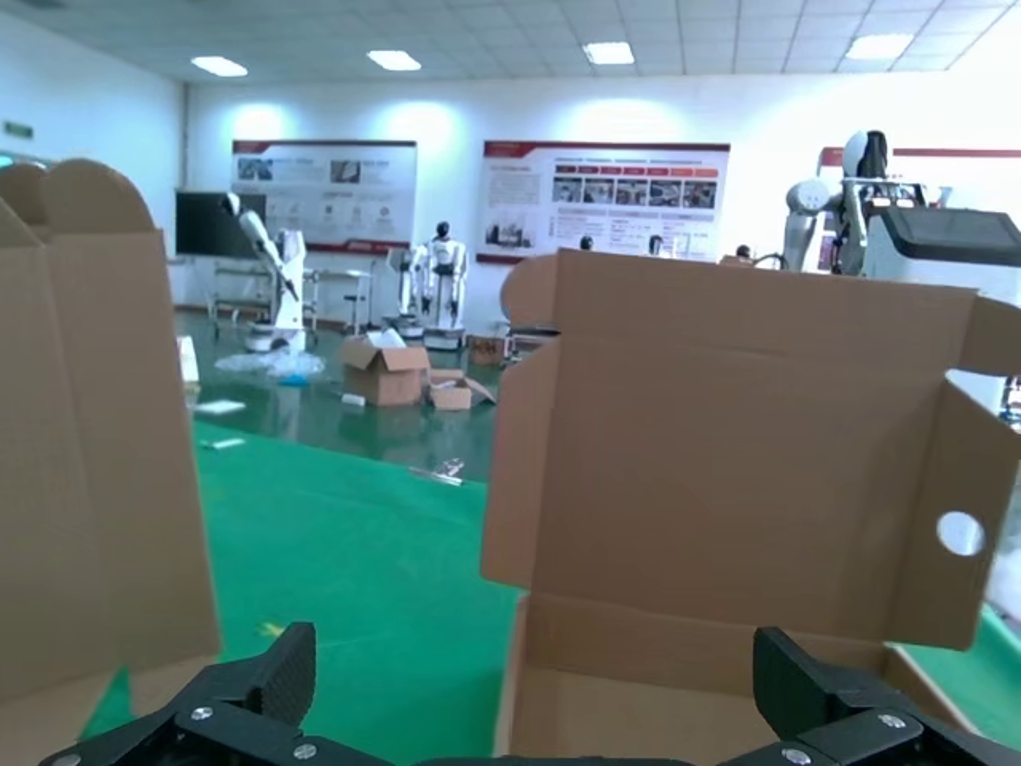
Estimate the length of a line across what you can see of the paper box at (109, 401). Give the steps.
True span ~ 24.8 cm
Edges: (109, 169), (109, 679)
Apparent span = 679 - 169 = 510 px
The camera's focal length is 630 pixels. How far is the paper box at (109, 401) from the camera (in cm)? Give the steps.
Depth = focal length * true span / apparent span = 630 * 24.8 / 510 = 30.6 cm
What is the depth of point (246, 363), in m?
3.84
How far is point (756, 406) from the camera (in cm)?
35.4
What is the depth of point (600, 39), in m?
4.47
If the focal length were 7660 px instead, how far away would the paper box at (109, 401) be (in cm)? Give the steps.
Depth = focal length * true span / apparent span = 7660 * 24.8 / 510 = 372.5 cm
